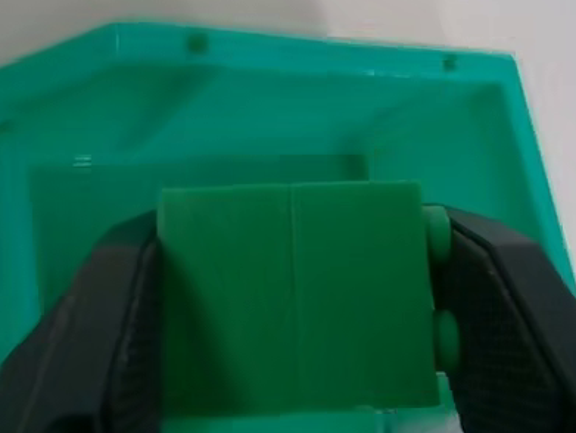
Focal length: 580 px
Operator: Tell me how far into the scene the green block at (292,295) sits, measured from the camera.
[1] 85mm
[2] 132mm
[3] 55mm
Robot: 1
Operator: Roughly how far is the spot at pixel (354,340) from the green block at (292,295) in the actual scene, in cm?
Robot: 1.1cm.
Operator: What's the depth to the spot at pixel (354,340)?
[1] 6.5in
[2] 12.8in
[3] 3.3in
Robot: 3
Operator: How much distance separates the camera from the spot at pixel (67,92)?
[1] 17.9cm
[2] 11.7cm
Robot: 2
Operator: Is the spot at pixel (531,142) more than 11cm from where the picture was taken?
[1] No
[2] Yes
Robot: 2
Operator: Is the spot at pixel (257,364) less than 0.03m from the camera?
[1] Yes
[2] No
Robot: 2
